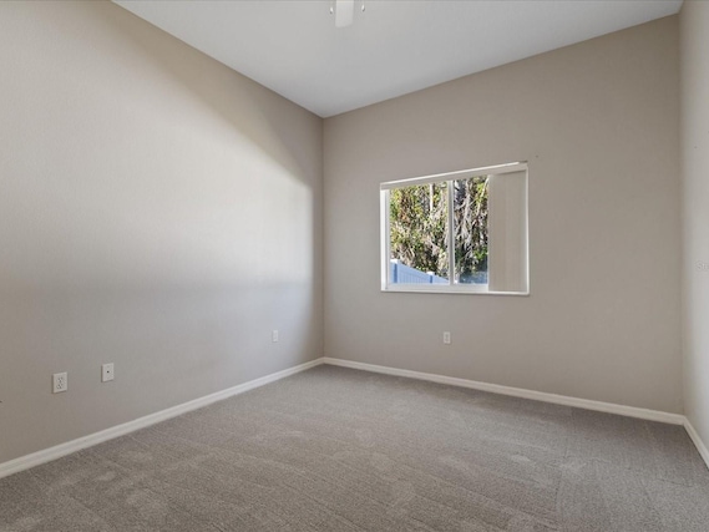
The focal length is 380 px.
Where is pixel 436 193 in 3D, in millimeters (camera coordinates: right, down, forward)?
(810, -715, 3793)

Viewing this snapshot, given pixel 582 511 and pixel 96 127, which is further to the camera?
pixel 96 127

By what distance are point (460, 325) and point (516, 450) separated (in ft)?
4.51

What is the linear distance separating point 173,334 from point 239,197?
4.23ft

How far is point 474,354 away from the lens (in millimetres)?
3458

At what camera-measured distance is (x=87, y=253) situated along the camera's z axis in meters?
2.33

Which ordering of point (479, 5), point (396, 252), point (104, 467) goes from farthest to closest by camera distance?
point (396, 252) → point (479, 5) → point (104, 467)

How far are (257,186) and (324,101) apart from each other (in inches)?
48.2

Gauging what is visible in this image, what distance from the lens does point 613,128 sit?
2872 mm

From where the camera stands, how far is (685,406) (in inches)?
103

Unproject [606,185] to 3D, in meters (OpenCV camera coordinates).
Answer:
(1.88, -0.61, 2.90)

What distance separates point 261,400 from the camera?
311cm

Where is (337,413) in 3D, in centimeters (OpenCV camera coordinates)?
(-13, 110, 286)

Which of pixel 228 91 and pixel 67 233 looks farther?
pixel 228 91

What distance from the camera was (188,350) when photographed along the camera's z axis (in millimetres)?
2933

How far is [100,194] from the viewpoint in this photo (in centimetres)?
240

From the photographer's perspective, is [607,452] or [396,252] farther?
[396,252]

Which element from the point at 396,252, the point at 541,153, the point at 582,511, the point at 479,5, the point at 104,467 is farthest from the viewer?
the point at 396,252

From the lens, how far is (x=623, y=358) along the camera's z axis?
2854 mm

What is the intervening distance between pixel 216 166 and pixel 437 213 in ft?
6.92

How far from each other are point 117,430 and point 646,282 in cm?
377

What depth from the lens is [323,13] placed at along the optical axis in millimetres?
2595

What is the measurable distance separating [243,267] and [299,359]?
1241 millimetres
